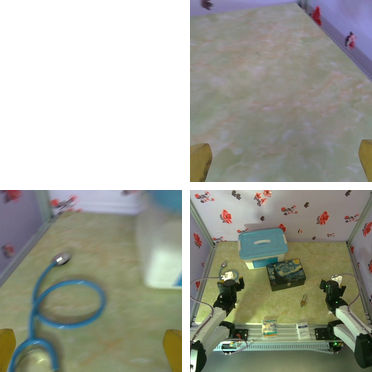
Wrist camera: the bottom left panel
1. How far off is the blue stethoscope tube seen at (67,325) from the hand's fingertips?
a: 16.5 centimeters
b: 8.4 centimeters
a
